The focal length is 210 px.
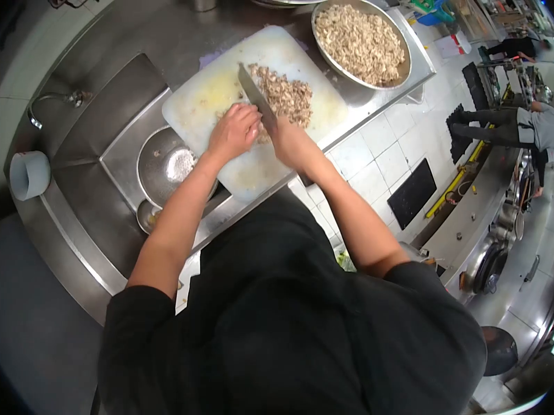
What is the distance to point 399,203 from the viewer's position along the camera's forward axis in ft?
5.382

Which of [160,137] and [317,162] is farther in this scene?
[160,137]

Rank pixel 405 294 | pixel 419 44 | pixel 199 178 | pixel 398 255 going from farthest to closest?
pixel 419 44 → pixel 199 178 → pixel 398 255 → pixel 405 294

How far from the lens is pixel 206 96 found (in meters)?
0.443

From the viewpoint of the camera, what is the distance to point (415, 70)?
1.754 ft

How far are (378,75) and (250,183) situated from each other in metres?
0.461

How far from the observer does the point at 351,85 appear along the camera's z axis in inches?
20.46

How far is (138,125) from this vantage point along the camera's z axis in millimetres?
774

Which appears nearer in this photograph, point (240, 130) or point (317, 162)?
point (317, 162)

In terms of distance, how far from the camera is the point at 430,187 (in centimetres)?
171.5

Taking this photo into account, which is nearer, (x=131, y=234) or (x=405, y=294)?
(x=405, y=294)

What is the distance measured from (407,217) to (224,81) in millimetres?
1876

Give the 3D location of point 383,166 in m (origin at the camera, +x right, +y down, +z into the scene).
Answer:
(0.849, -0.327, 1.527)

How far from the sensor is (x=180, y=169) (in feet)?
2.697

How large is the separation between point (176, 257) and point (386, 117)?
67.02 inches

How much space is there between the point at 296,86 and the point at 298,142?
21.2 centimetres

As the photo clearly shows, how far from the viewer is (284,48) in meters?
0.440

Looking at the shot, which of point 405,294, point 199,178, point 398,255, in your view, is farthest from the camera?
point 199,178

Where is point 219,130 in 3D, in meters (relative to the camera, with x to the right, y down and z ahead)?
(-0.126, -0.166, 0.429)

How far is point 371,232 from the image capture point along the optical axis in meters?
0.346

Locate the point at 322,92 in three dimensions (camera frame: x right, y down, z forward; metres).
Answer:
(0.118, -0.305, 0.496)

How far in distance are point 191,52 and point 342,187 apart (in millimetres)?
514

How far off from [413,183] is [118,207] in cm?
213.2
